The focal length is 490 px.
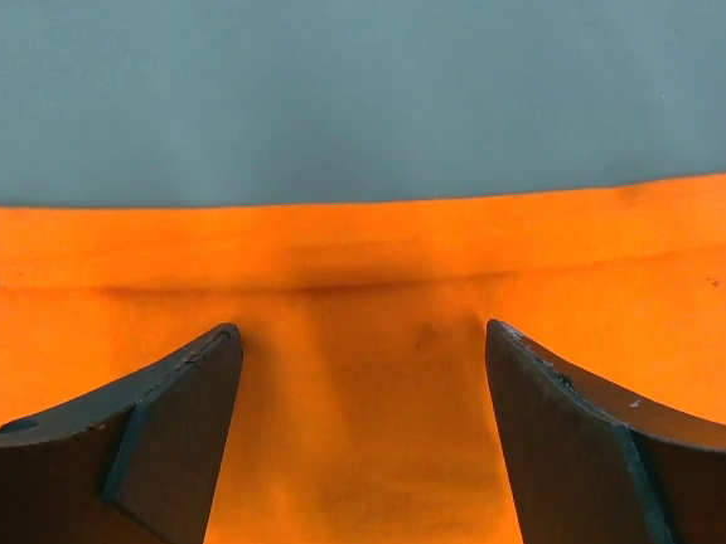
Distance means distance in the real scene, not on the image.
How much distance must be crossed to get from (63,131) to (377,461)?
0.481 feet

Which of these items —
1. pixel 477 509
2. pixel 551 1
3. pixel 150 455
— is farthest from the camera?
pixel 551 1

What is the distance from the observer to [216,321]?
154 mm

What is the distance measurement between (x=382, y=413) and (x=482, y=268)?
56mm

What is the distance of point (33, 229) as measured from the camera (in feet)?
0.505

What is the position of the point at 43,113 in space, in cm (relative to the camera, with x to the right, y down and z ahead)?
(-10.5, -5.2, 16.0)

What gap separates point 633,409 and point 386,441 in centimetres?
8.4

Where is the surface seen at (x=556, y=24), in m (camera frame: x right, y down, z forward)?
(0.068, -0.087, 0.172)

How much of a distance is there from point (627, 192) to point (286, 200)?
11.3 cm

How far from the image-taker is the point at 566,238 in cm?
16.1

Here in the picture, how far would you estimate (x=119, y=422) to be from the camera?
7.8cm

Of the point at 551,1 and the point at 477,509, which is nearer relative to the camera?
the point at 477,509

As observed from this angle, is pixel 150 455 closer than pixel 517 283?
Yes

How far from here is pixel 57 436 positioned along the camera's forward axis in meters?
0.066

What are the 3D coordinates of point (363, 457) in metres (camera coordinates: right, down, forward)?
(0.000, 0.057, 0.150)

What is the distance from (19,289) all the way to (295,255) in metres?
0.087

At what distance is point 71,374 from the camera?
0.490 feet

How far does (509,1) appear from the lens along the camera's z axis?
17.3cm

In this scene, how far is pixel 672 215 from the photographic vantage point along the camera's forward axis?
163mm

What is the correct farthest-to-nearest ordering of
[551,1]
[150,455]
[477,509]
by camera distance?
[551,1], [477,509], [150,455]

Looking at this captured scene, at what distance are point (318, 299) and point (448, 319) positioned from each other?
0.042 m

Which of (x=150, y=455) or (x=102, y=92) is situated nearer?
(x=150, y=455)

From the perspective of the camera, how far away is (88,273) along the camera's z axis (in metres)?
0.153
